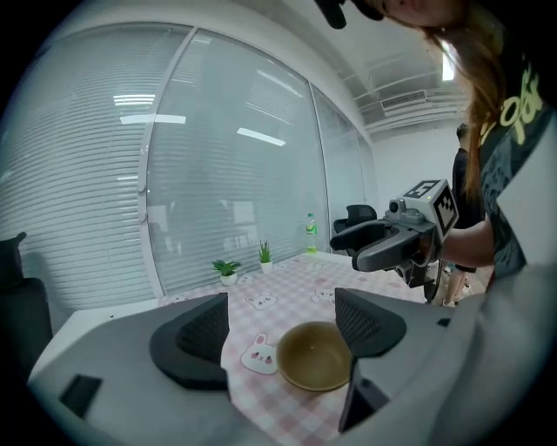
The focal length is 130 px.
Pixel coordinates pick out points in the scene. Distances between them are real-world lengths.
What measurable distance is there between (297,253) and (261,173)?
50.3 centimetres

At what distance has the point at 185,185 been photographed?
41.7 centimetres

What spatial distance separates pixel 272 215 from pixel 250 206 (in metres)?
0.138

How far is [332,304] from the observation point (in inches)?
12.12

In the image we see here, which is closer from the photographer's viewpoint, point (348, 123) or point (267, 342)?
point (267, 342)

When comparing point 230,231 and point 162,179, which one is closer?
point 162,179

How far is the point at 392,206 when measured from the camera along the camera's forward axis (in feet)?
0.578

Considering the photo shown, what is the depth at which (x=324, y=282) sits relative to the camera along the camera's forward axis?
1.399ft

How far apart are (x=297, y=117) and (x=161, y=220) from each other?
1038 millimetres

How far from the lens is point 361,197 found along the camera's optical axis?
1587mm

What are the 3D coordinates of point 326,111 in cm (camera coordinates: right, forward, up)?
(48.6, 108.6, 119.9)

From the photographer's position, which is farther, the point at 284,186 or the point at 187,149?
the point at 284,186

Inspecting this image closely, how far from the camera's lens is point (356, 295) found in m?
0.067

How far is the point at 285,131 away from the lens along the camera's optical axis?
2.371 ft

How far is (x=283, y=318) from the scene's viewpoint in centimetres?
27.9

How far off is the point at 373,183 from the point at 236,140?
8.580 feet

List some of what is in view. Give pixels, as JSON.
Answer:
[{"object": "bowl", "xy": [315, 355]}]

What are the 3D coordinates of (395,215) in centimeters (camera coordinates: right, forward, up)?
(18.6, 17.2, 1.5)
